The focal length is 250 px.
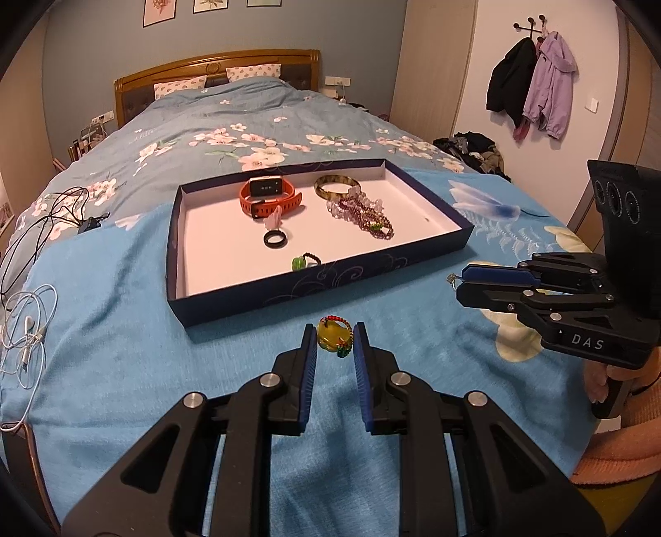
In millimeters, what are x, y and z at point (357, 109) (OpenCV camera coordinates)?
(136, -897, 1253)

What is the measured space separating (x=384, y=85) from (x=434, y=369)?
2.772m

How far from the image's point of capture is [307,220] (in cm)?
27.2

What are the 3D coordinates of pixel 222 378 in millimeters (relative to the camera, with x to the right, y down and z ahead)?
(-71, 72, 142)

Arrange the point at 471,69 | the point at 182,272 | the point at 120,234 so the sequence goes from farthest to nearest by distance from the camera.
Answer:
the point at 471,69 > the point at 120,234 > the point at 182,272

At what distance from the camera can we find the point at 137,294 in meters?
0.175

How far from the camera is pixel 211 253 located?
0.223 m

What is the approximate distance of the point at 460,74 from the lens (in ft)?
4.541

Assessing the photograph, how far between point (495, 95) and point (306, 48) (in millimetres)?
1575

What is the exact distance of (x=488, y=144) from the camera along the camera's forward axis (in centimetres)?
135.9

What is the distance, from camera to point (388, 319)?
0.627ft

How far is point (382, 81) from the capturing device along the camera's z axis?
6.762ft

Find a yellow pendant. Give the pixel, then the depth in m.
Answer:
[331,336], 0.122 m

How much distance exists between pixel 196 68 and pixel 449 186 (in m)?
2.124

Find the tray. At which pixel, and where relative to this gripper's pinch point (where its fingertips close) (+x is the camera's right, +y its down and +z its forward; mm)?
[265, 295], offset (-49, -14, 48)

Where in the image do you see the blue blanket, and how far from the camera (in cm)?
[124,351], 13.7 cm

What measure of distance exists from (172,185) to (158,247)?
27.7cm

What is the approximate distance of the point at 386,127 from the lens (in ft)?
3.397

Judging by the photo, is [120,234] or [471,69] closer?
[120,234]

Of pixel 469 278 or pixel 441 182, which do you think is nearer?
pixel 469 278
